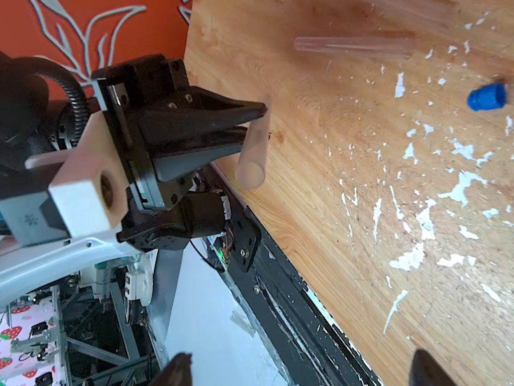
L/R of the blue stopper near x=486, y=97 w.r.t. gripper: right
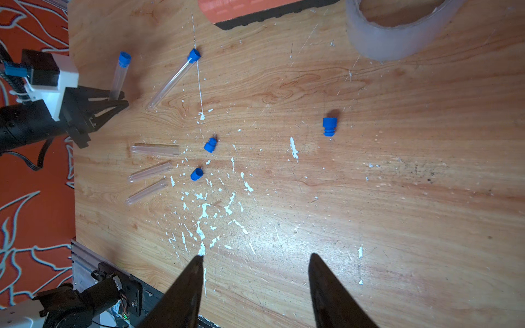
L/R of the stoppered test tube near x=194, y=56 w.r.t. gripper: left
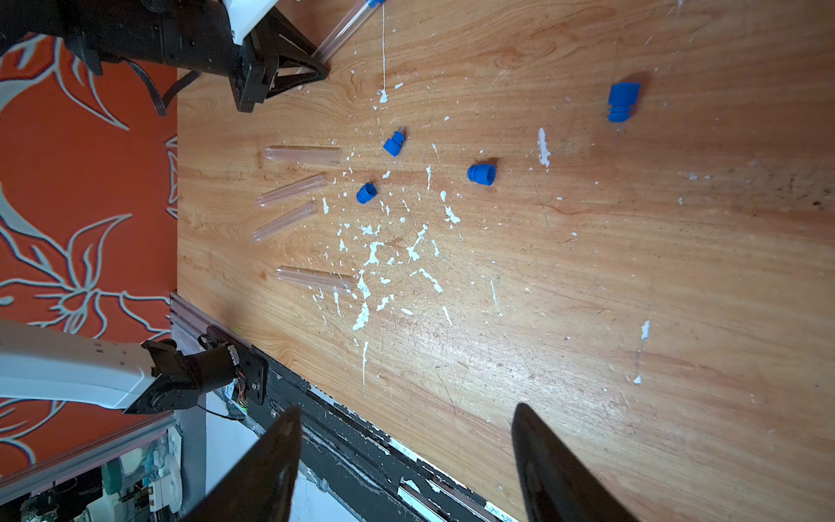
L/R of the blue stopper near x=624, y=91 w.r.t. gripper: right
